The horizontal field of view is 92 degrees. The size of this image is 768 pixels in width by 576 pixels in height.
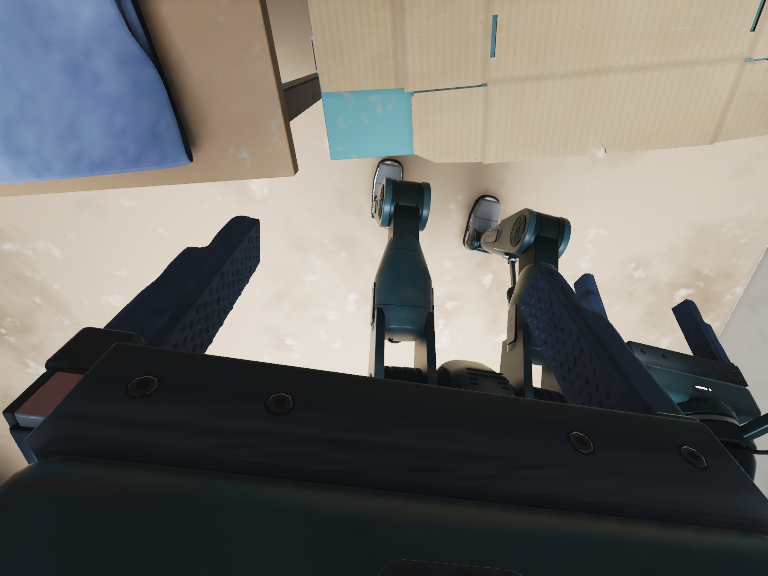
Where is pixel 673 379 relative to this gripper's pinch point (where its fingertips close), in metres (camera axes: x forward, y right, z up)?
(0.148, 0.229, -0.084)

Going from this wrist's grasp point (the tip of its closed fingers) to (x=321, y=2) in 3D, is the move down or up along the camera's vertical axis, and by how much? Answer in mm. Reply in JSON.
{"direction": "up", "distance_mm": 261}

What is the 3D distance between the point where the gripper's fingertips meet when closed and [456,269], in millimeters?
1287

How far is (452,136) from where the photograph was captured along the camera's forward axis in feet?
1.361

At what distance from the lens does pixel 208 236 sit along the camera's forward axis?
1348mm

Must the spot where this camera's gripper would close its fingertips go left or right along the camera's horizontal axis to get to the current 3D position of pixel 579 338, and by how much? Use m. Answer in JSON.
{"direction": "right", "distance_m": 0.056}

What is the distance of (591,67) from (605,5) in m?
0.050

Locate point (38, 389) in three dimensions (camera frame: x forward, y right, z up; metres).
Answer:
(0.065, -0.060, -0.018)

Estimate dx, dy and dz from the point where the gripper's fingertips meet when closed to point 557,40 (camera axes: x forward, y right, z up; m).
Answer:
(0.213, 0.165, 0.234)

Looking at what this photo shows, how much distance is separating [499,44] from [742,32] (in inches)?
9.20

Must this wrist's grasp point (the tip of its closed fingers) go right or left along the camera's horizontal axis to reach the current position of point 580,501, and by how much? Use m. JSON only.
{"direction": "right", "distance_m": 0.023}

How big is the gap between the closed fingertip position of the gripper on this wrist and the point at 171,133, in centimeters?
32.4

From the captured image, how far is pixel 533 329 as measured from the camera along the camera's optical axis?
14.5 cm

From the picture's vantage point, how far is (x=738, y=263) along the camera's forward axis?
1380 millimetres

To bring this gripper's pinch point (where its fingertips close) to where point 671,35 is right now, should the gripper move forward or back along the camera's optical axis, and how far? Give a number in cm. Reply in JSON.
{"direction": "forward", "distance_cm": 21.0}

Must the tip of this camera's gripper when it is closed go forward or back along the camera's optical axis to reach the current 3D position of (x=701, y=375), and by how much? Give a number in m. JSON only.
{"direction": "forward", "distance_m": 0.161}

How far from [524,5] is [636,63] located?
0.430 ft

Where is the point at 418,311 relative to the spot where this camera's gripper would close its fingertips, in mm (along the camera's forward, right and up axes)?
(489, 54, -51)

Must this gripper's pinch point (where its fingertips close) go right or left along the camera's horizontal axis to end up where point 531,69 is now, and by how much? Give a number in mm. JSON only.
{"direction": "right", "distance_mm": 145}

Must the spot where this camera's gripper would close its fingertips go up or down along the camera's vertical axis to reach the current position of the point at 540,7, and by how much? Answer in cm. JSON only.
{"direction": "up", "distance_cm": 25.6}
